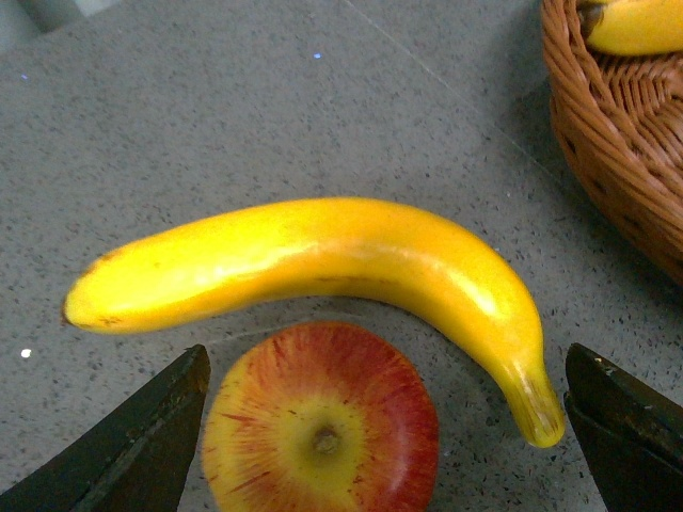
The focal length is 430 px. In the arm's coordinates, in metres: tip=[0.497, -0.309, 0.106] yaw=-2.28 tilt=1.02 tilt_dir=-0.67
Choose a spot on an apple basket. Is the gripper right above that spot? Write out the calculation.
Apple basket: at (615, 173)
Spot straight below the gripper: (376, 366)
Error right in the image ≈ 0.084 m
Error up in the image ≈ 0.068 m
Image right, in the arm's axes = (cos(yaw), sin(yaw)) = (cos(-2.28), sin(-2.28)) = (-0.651, -0.759)
Image up, in the arm's axes = (-sin(yaw), cos(yaw)) = (0.759, -0.651)
Move = error right × image right + error up × image up = 0.084 × (-0.651, -0.759) + 0.068 × (0.759, -0.651) = (-0.003, -0.108) m
Target = tip + move = (0.497, -0.309) + (-0.003, -0.108) = (0.494, -0.417) m
Length of the move = √((-0.003)² + (-0.108)²) = 0.108 m
Lined up (within 0.02 m)? 0.108 ≥ 0.02, so no
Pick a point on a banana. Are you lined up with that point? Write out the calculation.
Banana: at (392, 253)
Spot straight below the gripper: (376, 366)
Error right in the image ≈ 0.008 m
Error up in the image ≈ 0.046 m
Image right, in the arm's axes = (cos(yaw), sin(yaw)) = (cos(-2.28), sin(-2.28)) = (-0.651, -0.759)
Image up, in the arm's axes = (-sin(yaw), cos(yaw)) = (0.759, -0.651)
Move = error right × image right + error up × image up = 0.008 × (-0.651, -0.759) + 0.046 × (0.759, -0.651) = (0.030, -0.036) m
Target = tip + move = (0.497, -0.309) + (0.030, -0.036) = (0.527, -0.345) m
Length of the move = √(0.030² + (-0.036)²) = 0.047 m
Lined up (within 0.02 m)? 0.047 ≥ 0.02, so no
